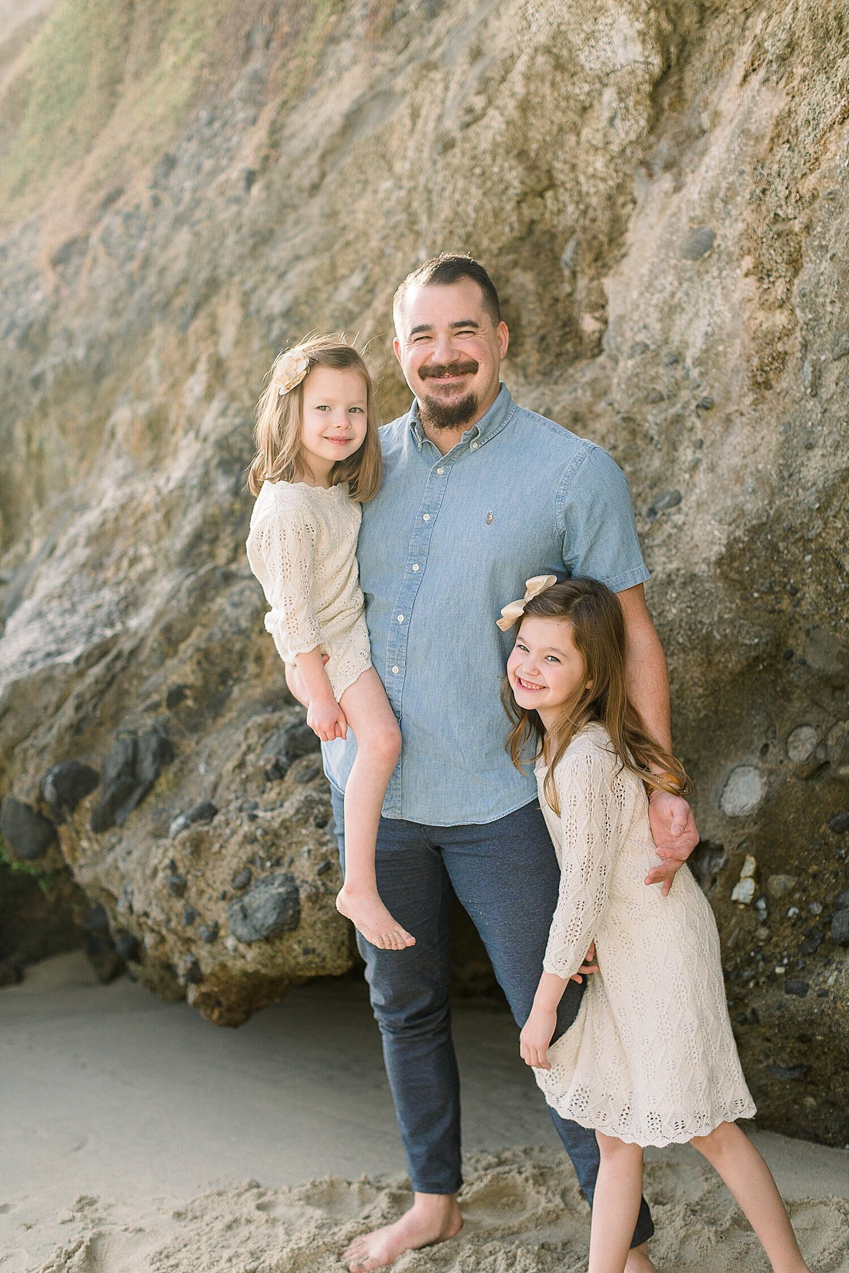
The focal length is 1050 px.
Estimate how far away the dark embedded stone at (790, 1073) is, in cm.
314.1
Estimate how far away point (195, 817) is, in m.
3.889
